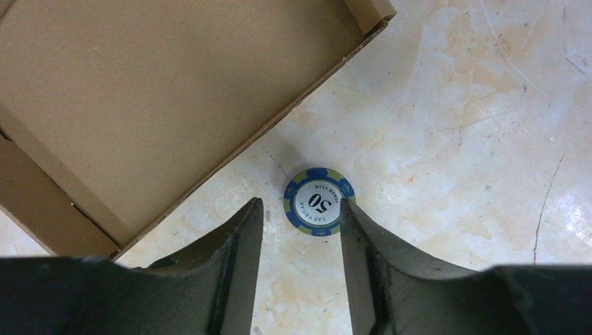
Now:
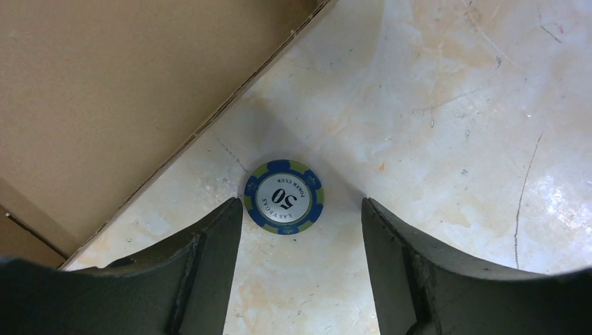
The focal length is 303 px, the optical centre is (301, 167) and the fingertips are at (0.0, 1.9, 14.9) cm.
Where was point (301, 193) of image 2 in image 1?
[336, 199]
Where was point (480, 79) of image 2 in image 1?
[507, 103]
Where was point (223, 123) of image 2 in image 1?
[269, 133]
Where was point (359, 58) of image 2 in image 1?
[396, 80]
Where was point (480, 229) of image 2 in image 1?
[501, 241]
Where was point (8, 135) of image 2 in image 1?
[81, 134]
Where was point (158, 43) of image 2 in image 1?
[218, 60]
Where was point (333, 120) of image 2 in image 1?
[369, 134]
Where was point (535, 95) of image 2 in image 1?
[558, 120]
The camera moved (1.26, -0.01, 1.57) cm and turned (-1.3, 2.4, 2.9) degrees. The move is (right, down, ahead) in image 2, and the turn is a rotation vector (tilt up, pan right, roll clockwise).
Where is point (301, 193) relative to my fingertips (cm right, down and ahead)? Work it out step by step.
Match in image 1: (336, 199)
Lens distortion: small
With the camera's turn undone = (336, 199) rotated by (1.3, -2.4, -2.9) degrees = (325, 190)
Parallax in x = 325 - 301 = 24 px
Pixels from centre = 325 - 301 = 24 px
Depth = (focal length * move right - pixels from centre * move ahead) / parallax = (303 * 1.26 - 24 * 1.57) / 24 = (381.78 - 37.68) / 24 = 344.1 / 24 = 14.3 cm
Right of the camera = (x - centre x) * depth / focal length = (301 - 301) * 14.3 / 303 = 0.0 cm
Down from the camera = (y - centre y) * depth / focal length = (193 - 167) * 14.3 / 303 = 1.2 cm
From the fingertips = (right, down, depth) - fingertips = (0.0, 1.2, 14.3) - (0.0, 1.9, 14.9) = (0.0, -0.7, -0.6) cm
Between the fingers? yes
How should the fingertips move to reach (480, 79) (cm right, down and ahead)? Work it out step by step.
Match in image 1: (507, 103)
Lens distortion: small
With the camera's turn undone = (507, 103) rotated by (1.3, -2.4, -2.9) degrees = (486, 88)
Parallax in y = 88 - 79 = 9 px, too small to triangulate
Estimated depth: about 13.1 cm
Right of the camera: about 7.9 cm
Down from the camera: about -3.9 cm
From the fingertips = (right, down, depth) - fingertips = (7.9, -3.9, 13.1) - (0.0, 1.9, 14.9) = (7.9, -5.8, -1.8) cm
Between the fingers? no
